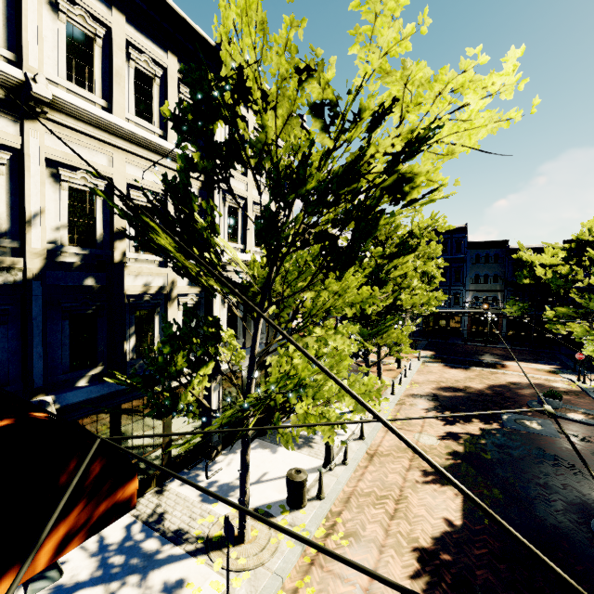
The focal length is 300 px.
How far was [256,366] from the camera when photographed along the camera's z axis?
7223 mm

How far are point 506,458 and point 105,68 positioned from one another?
58.8 ft

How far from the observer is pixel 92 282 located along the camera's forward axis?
7.36 metres

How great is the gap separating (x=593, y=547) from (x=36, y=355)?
14.0m

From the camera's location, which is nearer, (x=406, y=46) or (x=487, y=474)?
(x=406, y=46)

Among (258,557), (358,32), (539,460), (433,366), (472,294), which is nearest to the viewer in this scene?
(358,32)

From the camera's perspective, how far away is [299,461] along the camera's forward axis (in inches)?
418

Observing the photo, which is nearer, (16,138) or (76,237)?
(16,138)

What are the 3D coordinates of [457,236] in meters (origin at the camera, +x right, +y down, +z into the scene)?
(20.64, -7.84, 38.28)

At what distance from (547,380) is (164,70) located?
92.2 ft

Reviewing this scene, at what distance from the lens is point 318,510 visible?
27.3 feet

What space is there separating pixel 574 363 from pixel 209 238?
97.6 ft

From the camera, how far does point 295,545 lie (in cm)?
718

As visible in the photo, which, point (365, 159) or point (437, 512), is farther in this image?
point (437, 512)

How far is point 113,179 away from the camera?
7652 mm

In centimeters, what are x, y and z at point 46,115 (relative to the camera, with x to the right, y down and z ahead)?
(-536, -389, 637)

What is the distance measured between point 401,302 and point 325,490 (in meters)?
9.30

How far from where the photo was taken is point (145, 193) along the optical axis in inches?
248

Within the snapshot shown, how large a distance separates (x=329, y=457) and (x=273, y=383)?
6.86 metres

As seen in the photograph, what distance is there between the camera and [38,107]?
6117 millimetres

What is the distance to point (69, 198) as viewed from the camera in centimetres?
699

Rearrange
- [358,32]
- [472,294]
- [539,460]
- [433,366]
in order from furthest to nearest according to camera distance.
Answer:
1. [472,294]
2. [433,366]
3. [539,460]
4. [358,32]

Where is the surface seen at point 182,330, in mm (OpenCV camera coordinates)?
(-3211, 949, 8320)
